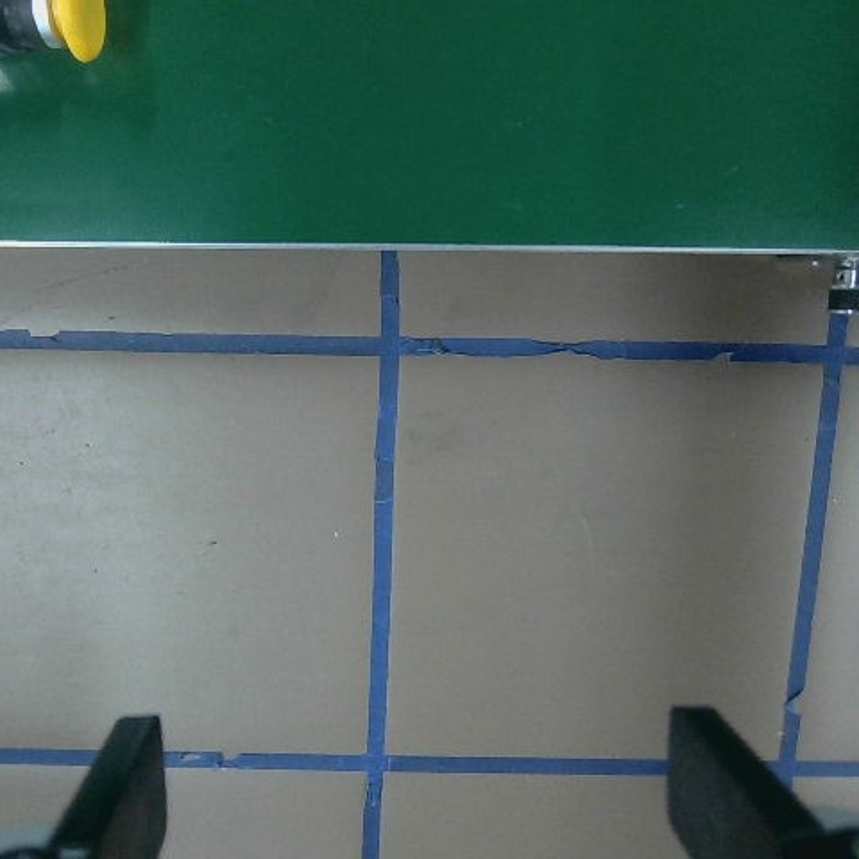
### If the end effector should aim straight at the yellow button, what in-plane move is needed?
A) right by 0.119 meters, up by 0.193 meters
B) left by 0.119 meters, up by 0.193 meters
C) left by 0.119 meters, down by 0.193 meters
D) right by 0.119 meters, down by 0.193 meters
B) left by 0.119 meters, up by 0.193 meters

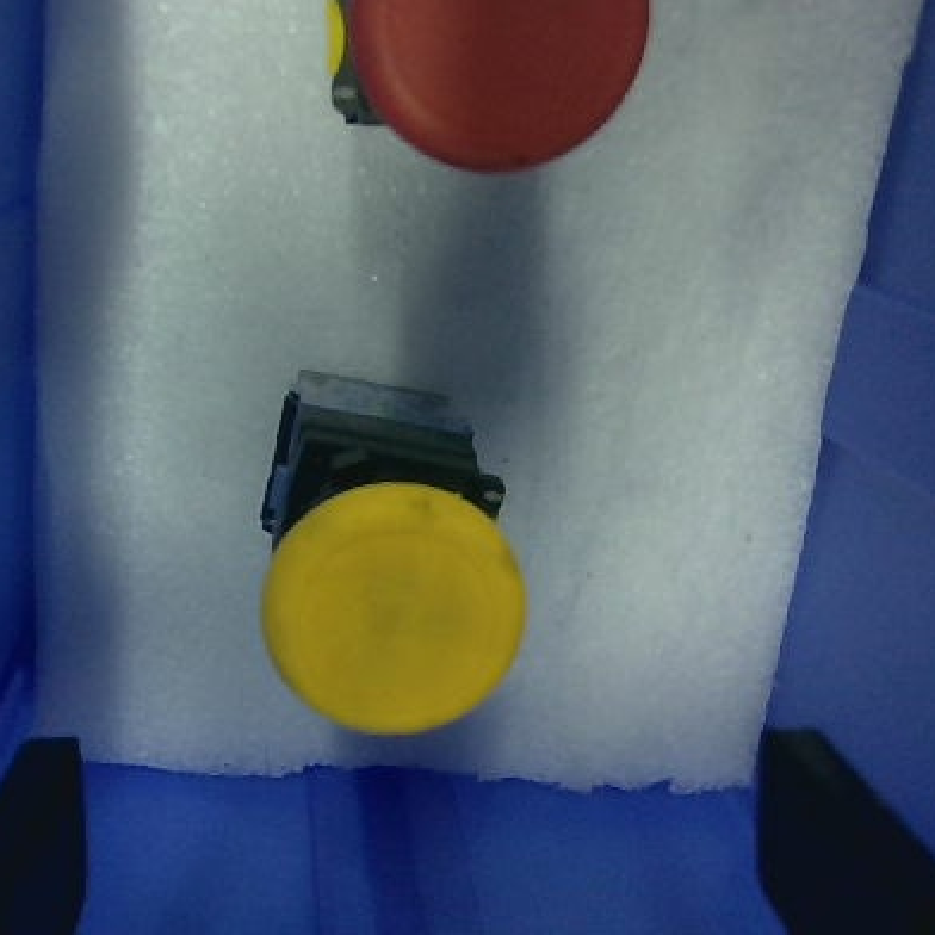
### If the end effector should aim straight at the red button at (497, 17), what in-plane move is needed?
A) right by 0.009 meters, down by 0.103 meters
B) right by 0.009 meters, up by 0.103 meters
B) right by 0.009 meters, up by 0.103 meters

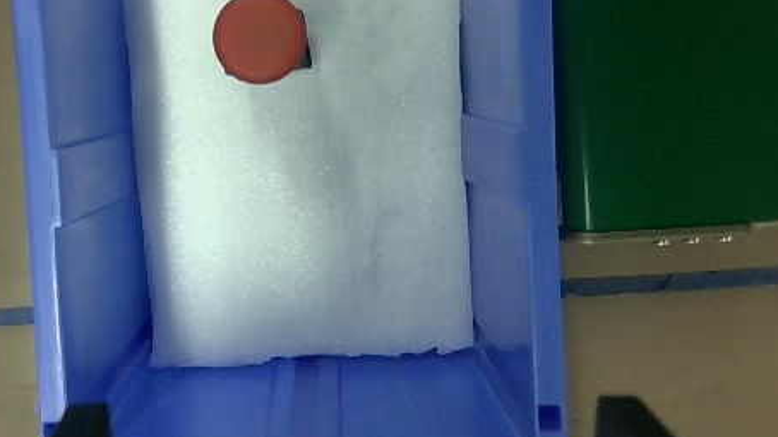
### If the end effector should aim straight at the red button, what in-plane move is needed?
A) left by 0.025 meters, down by 0.080 meters
B) left by 0.025 meters, up by 0.080 meters
C) right by 0.025 meters, up by 0.080 meters
D) right by 0.025 meters, down by 0.080 meters
B) left by 0.025 meters, up by 0.080 meters

